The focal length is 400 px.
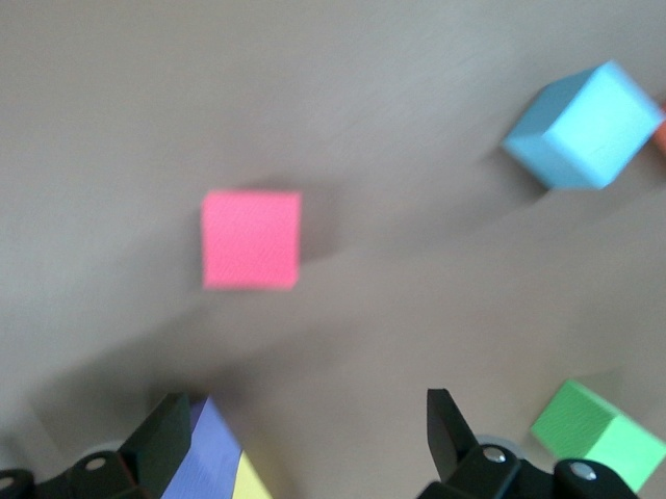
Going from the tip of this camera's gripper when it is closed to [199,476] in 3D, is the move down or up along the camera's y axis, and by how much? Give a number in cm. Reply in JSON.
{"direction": "down", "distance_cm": 10.3}

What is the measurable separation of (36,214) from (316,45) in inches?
9.85

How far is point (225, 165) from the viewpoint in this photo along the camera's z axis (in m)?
0.31

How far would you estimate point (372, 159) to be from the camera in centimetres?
32.1

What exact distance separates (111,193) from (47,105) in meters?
0.08

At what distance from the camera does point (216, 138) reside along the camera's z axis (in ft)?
1.01

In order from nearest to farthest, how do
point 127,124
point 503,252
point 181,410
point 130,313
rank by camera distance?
point 181,410 < point 127,124 < point 130,313 < point 503,252

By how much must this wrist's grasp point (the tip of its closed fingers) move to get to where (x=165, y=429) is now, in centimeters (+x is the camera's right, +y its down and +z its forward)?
(-4.3, -0.3, -3.7)

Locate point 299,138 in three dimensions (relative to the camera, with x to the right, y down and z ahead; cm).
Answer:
(-2.8, -8.8, 31.4)

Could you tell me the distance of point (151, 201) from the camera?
1.025 feet

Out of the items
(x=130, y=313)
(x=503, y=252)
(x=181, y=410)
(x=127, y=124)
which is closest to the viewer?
(x=181, y=410)

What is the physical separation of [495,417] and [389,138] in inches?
10.75

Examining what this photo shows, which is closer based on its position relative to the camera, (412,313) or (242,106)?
(242,106)

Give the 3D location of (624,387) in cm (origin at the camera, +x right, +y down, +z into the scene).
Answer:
(27.7, 13.0, 38.1)

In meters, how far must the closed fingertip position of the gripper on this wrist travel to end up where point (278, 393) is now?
0.20

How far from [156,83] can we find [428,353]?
311 mm

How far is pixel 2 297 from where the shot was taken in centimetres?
31.4

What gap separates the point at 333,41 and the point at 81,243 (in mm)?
250

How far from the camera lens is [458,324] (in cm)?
35.4

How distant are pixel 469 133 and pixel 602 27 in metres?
0.13

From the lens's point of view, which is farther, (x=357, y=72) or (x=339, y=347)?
(x=339, y=347)

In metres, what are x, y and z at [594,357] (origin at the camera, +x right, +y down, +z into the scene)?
(0.242, 0.099, 0.372)

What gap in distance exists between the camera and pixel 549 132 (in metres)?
0.27

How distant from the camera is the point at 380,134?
0.32 m

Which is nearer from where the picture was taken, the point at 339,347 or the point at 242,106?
the point at 242,106

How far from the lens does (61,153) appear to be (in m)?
0.30

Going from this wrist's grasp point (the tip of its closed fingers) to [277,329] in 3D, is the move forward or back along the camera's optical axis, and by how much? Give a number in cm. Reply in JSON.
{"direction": "forward", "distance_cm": 17.6}
